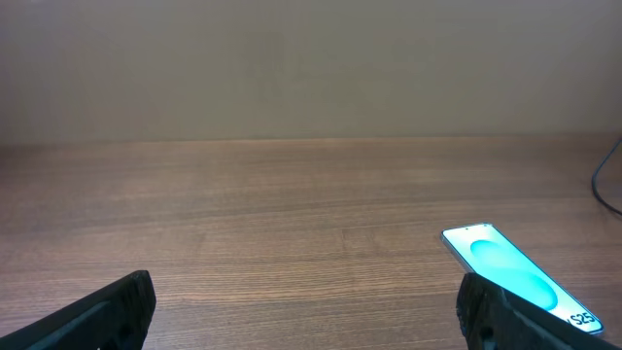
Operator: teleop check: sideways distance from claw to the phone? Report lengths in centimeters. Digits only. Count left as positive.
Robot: -19
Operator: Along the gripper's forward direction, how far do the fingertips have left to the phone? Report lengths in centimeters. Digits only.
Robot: 20
